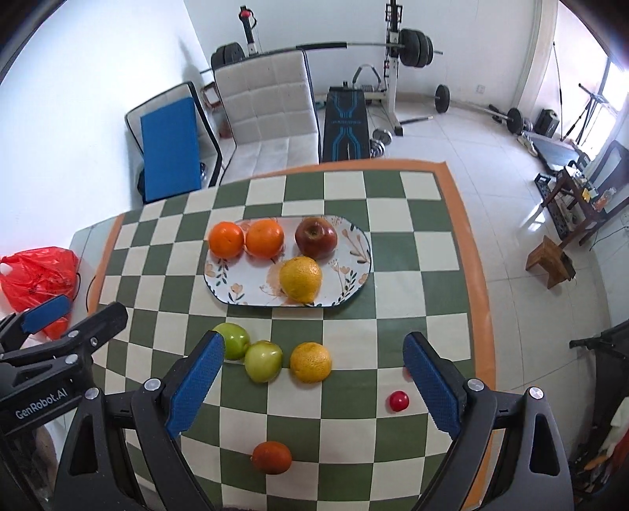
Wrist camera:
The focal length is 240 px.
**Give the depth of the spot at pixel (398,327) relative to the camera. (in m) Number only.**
0.349

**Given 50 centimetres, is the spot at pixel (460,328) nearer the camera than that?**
yes

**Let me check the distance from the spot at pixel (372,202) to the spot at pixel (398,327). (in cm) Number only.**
23.9

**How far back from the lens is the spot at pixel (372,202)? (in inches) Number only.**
17.6

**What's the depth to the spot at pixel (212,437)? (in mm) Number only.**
304

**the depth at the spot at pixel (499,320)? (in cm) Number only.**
97.3

